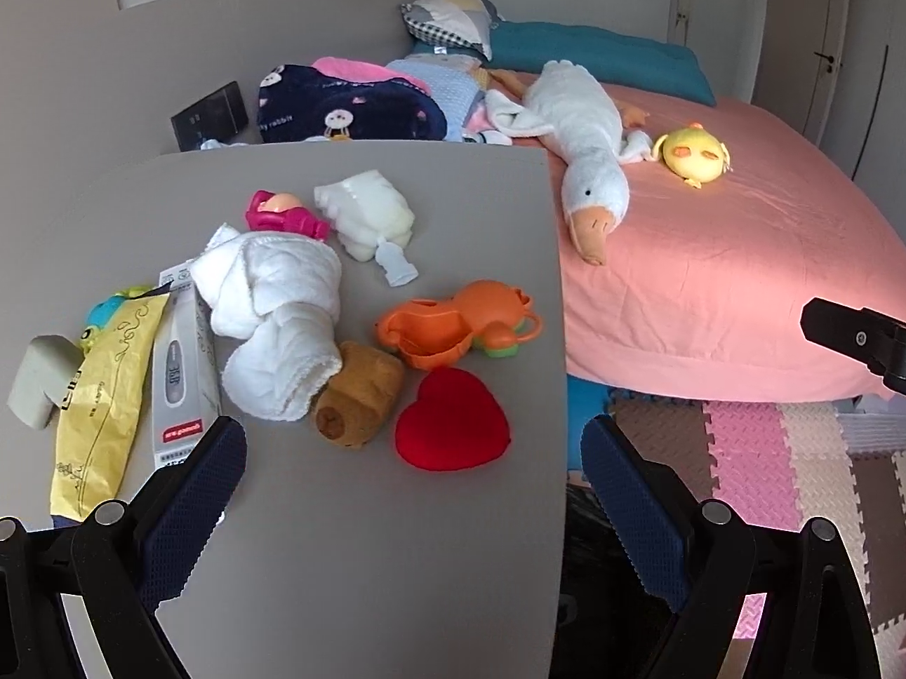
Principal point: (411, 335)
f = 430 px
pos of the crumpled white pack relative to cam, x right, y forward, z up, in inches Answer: (-1.3, 10.9, 2.6)
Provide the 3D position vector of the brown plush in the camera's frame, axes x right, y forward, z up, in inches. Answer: (-0.9, 6.7, -1.5)
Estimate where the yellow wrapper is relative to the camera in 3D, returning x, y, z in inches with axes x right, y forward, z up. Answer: (-6.3, 6.7, -1.7)
